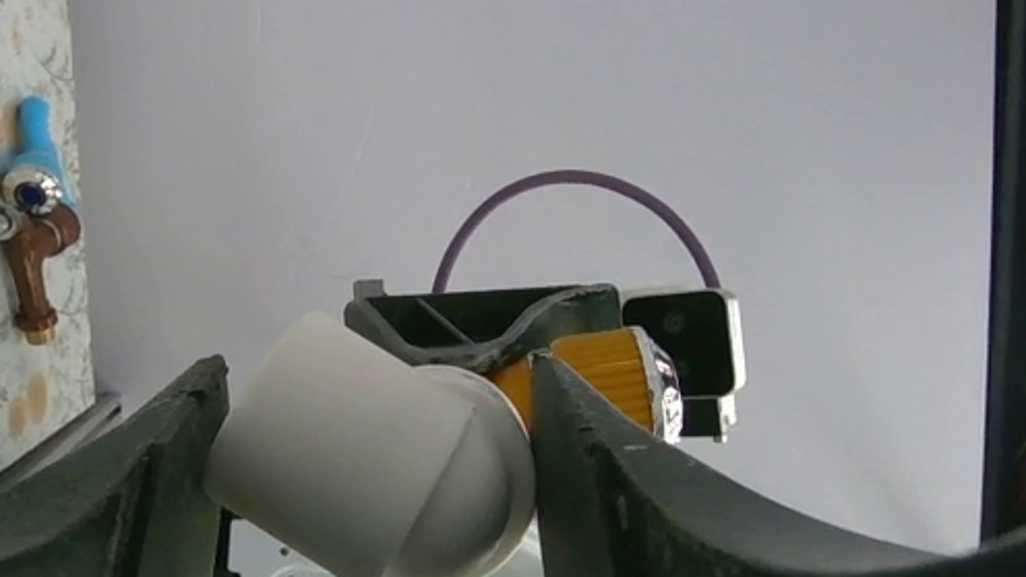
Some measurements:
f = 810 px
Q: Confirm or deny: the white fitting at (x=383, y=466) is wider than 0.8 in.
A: yes
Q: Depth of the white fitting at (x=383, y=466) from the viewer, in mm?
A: about 124 mm
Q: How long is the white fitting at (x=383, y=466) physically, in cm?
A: about 5.1 cm
